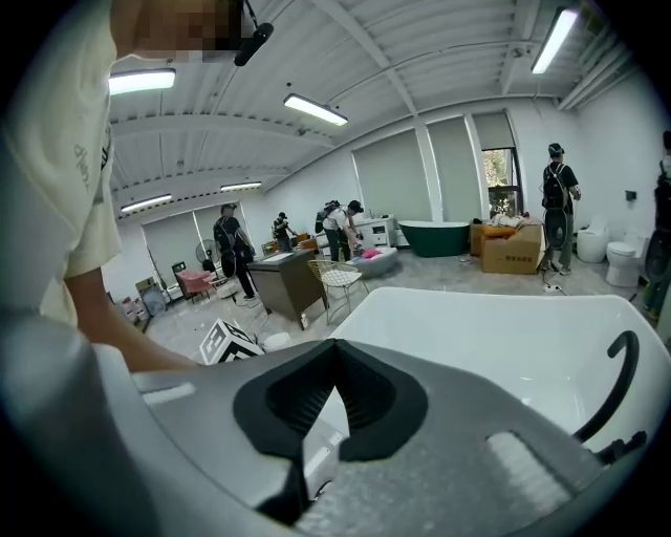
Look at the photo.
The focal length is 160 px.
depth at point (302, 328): 1529 millimetres
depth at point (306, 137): 2409 millimetres
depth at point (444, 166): 2296 millimetres
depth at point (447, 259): 2260 millimetres
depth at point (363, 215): 3593 millimetres
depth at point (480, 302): 555 millimetres
